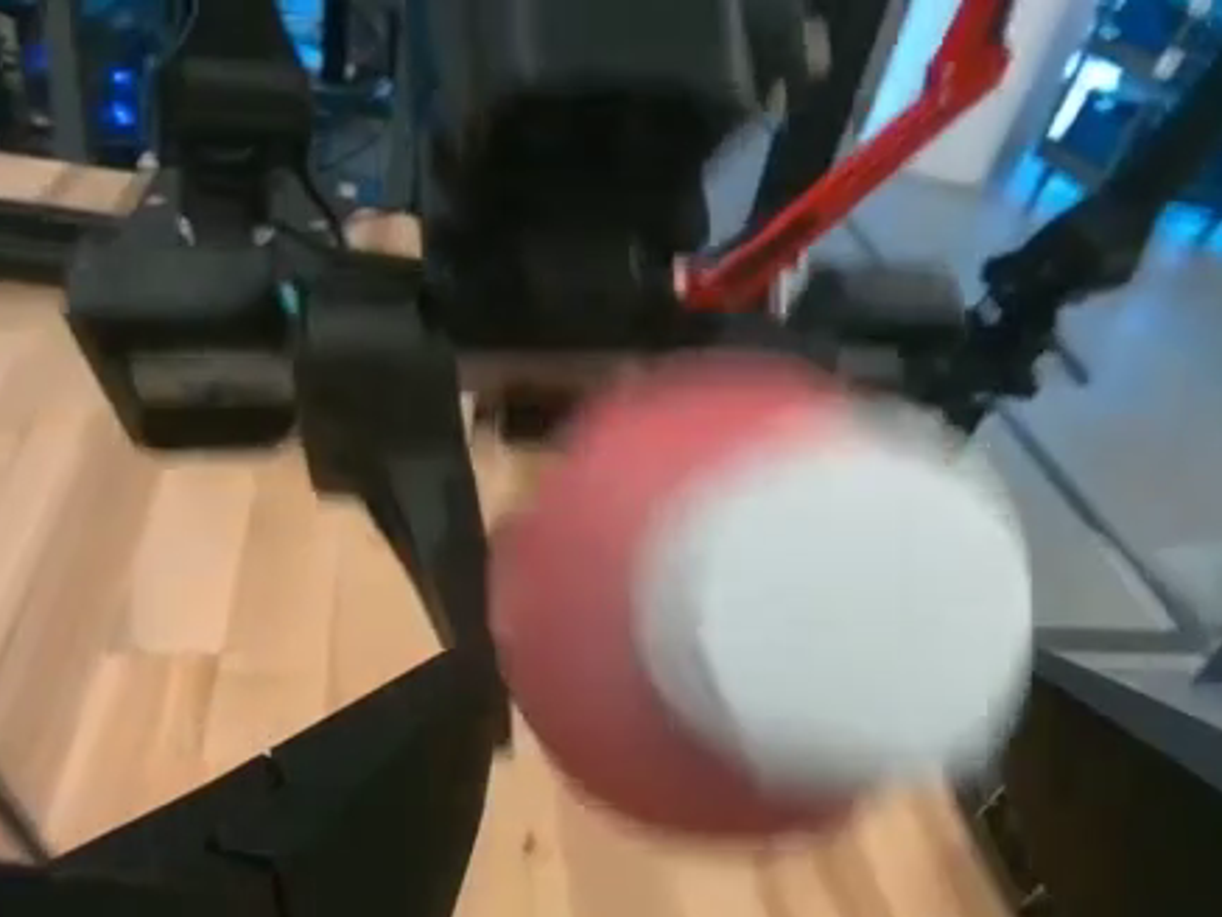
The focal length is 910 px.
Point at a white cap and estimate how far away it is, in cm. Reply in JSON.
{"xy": [837, 608], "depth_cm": 6.7}
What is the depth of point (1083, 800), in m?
0.088
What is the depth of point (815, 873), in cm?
37.0
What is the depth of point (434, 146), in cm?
18.1
